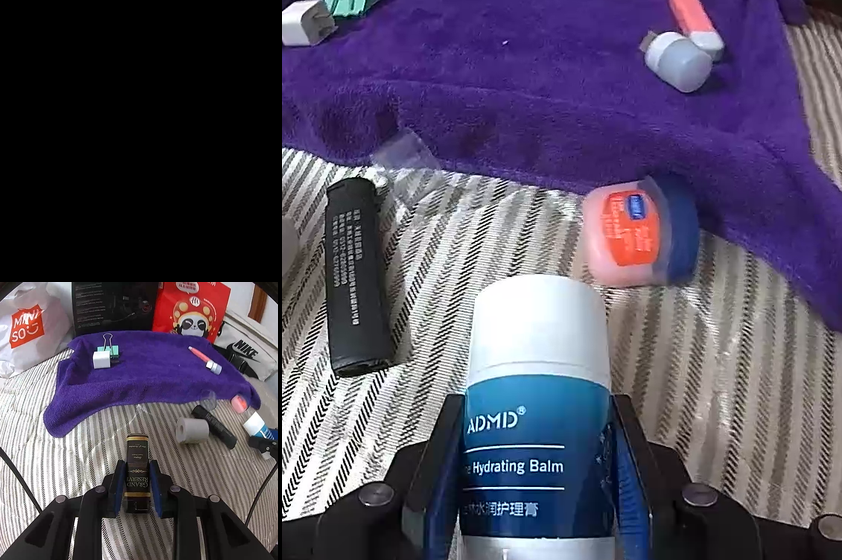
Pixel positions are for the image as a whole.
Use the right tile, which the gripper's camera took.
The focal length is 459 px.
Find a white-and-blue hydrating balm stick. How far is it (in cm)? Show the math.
Location: (538, 352)
Edge pixels: (463, 438), (610, 438)
Span in the image = 610 − 463 = 147 px
Physical span ≈ 3.2 cm
Distance from the camera = focal length × physical span ÷ span in the image = 459 × 3.2 ÷ 147 = 10.0 cm
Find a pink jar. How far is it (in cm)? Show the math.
Location: (634, 234)
Edge pixels: (583, 236), (699, 229)
Span in the image = √((699 − 583)² + (236 − 229)²) = 116 px
Physical span ≈ 3.7 cm
Distance from the camera = focal length × physical span ÷ span in the image = 459 × 3.7 ÷ 116 = 14.6 cm
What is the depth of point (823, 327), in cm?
13.5
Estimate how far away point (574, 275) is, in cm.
15.2
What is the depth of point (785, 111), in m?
0.136
